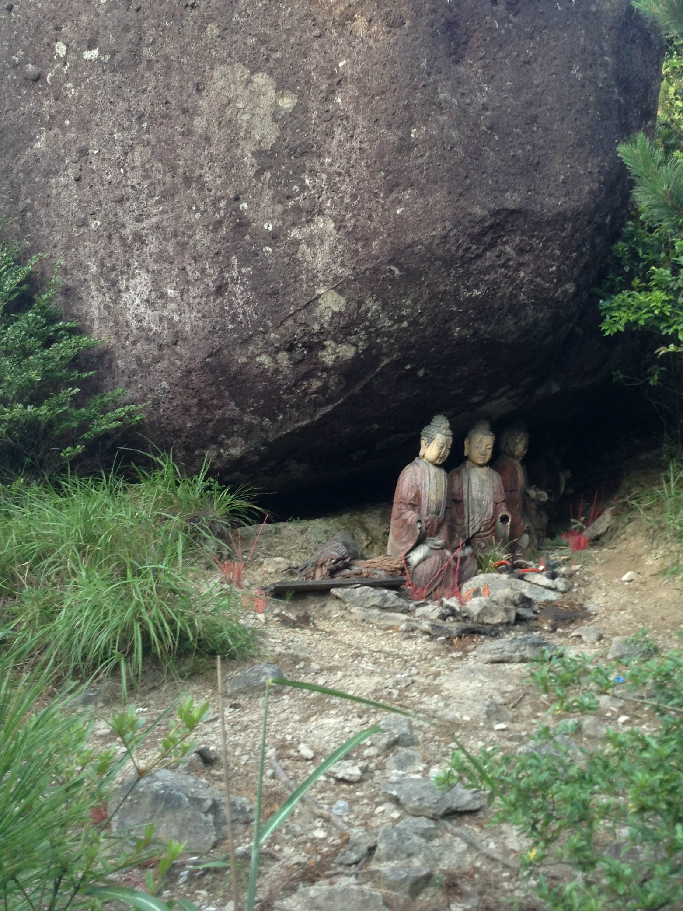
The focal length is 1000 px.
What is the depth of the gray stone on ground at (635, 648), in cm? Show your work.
Edge pixels: (607, 652), (657, 648)
Actual span ~ 19.8 cm
Span in the image = sqrt((657 - 607)**2 + (652 - 648)**2) = 50 px
Distance = focal length * actual span / span in the image = 1000 * 19.8 / 50 = 396.0 cm
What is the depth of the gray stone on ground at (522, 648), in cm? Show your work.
Edge pixels: (475, 653), (559, 645)
Actual span ~ 35.0 cm
Span in the image = sqrt((559 - 475)**2 + (653 - 645)**2) = 84 px
Distance = focal length * actual span / span in the image = 1000 * 35.0 / 84 = 416.7 cm
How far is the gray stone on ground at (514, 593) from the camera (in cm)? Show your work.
Edge pixels: (489, 590), (533, 602)
Actual span ~ 21.6 cm
Span in the image = sqrt((533 - 489)**2 + (602 - 590)**2) = 46 px
Distance = focal length * actual span / span in the image = 1000 * 21.6 / 46 = 469.6 cm
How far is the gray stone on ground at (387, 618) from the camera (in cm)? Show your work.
Edge pixels: (350, 613), (417, 626)
Actual span ~ 31.6 cm
Span in the image = sqrt((417 - 350)**2 + (626 - 613)**2) = 68 px
Distance = focal length * actual span / span in the image = 1000 * 31.6 / 68 = 464.7 cm
